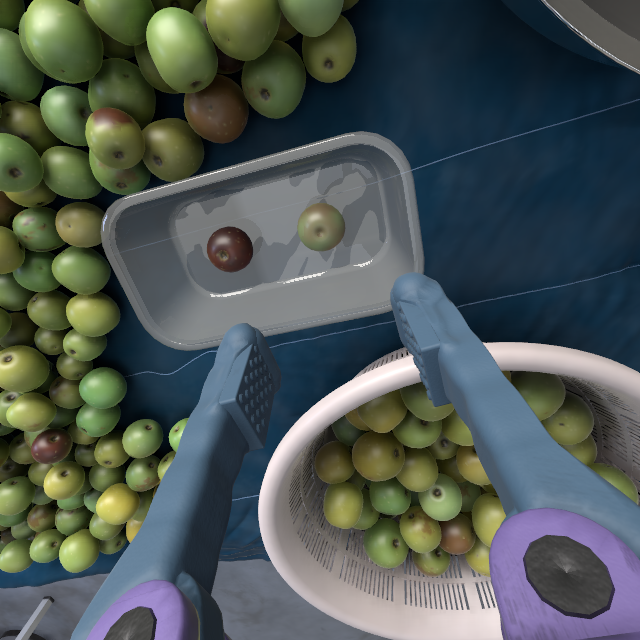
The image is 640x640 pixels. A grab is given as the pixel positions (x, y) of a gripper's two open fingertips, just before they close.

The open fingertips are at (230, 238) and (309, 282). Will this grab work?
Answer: No

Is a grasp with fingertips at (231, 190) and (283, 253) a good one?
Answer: No

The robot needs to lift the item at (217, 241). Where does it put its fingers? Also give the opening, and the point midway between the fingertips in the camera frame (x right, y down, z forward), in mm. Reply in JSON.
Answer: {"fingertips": [[208, 213], [262, 271]], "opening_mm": 50, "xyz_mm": [-55, -50, 239]}

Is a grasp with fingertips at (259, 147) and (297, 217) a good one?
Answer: No

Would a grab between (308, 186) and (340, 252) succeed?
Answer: Yes

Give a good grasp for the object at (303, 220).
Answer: [[284, 210], [361, 234]]

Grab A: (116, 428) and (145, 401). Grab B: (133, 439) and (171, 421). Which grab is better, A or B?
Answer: B

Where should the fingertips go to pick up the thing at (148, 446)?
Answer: [[129, 410], [169, 445]]

